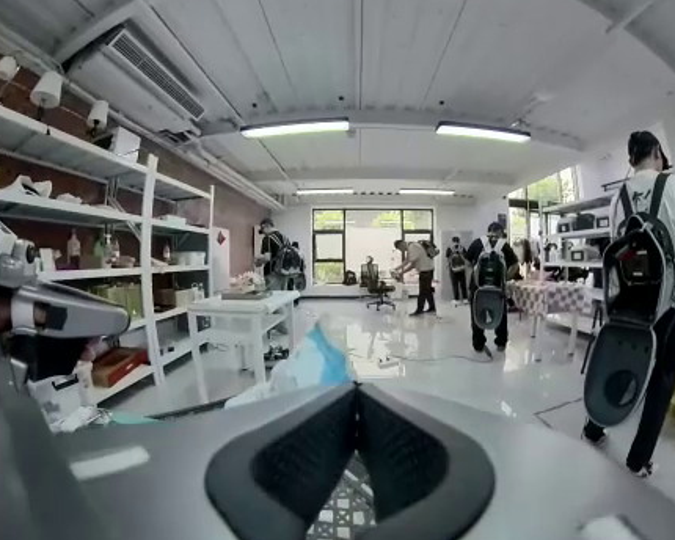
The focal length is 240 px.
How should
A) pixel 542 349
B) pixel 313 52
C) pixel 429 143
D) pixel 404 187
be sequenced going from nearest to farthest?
1. pixel 313 52
2. pixel 542 349
3. pixel 429 143
4. pixel 404 187

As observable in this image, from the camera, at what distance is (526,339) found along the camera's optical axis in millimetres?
2458

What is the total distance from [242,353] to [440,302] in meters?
4.57

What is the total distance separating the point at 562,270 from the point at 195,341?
4.95 metres

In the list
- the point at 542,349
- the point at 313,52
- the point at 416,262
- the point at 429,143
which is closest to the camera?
the point at 313,52

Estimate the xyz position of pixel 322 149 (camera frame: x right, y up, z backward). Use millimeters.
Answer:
(-267, 1959, -3640)

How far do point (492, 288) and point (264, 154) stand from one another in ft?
12.88

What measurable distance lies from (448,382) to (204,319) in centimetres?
280.9

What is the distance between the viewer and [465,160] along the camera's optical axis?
141.80 inches

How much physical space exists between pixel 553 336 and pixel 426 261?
7.449ft

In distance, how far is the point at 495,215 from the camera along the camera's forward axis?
4.70 m

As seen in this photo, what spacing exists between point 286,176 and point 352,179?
1.28 m

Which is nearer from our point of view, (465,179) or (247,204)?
(465,179)

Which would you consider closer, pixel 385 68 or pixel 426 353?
pixel 385 68

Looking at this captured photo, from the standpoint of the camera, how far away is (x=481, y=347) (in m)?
2.39

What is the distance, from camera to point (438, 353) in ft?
8.03

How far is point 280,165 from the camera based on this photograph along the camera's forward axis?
4158mm

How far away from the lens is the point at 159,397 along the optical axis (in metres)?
1.59

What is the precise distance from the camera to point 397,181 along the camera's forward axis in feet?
14.43

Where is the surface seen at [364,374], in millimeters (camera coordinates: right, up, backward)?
(248, -987, -2116)

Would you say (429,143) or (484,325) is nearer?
(484,325)

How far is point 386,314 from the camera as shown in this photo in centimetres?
442.4

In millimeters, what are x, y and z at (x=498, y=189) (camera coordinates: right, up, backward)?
(3413, 1753, -4257)
